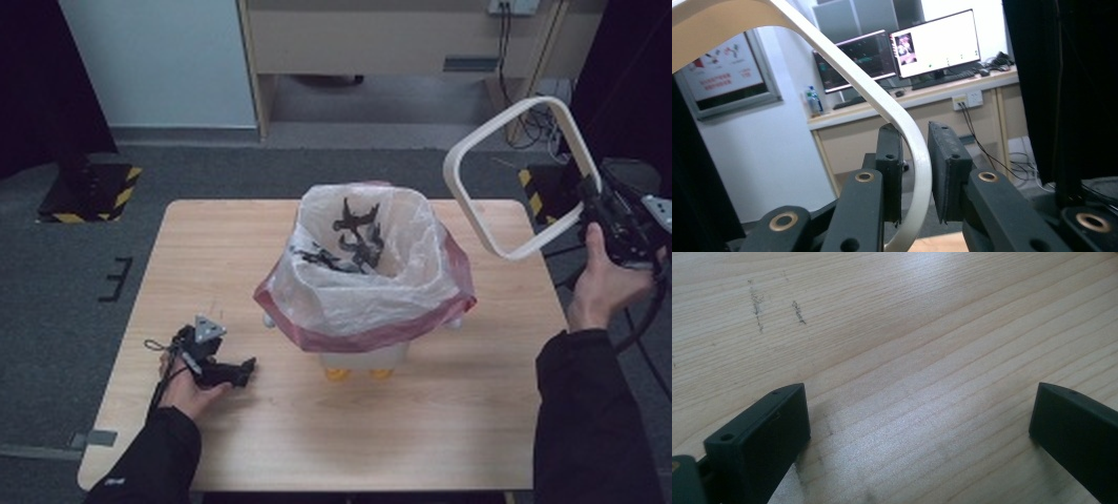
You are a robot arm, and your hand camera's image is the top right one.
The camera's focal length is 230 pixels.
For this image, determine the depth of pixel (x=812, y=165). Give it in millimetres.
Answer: 1588 mm
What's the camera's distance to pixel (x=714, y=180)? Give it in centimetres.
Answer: 137.9 cm
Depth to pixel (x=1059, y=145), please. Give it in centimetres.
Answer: 106.1 cm
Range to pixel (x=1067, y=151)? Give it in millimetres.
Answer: 1043 mm
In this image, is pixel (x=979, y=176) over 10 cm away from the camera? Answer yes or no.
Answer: no
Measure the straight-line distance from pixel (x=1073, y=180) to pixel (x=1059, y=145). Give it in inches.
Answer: 7.4 in
